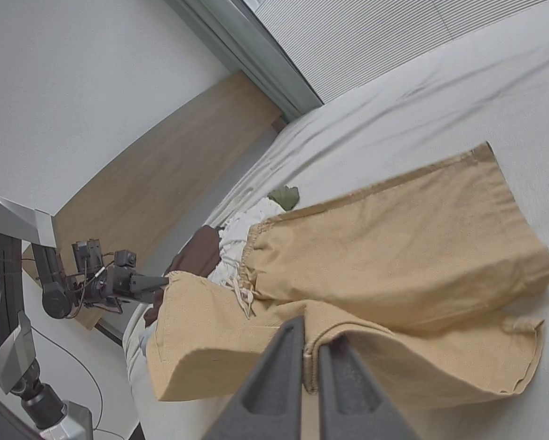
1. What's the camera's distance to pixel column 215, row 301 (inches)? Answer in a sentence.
The camera sees pixel column 215, row 301 at a depth of 13.9 inches.
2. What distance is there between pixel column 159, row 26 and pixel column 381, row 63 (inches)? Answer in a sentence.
Pixel column 159, row 26 and pixel column 381, row 63 sit about 50.6 inches from each other.
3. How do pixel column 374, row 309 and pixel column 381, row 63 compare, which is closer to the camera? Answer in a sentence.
Of the two, pixel column 374, row 309 and pixel column 381, row 63, the one nearest the camera is pixel column 374, row 309.
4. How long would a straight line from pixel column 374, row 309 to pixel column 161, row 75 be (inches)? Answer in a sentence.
The Euclidean distance from pixel column 374, row 309 to pixel column 161, row 75 measures 56.9 inches.
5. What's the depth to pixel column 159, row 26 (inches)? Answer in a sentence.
The image puts pixel column 159, row 26 at a depth of 43.9 inches.
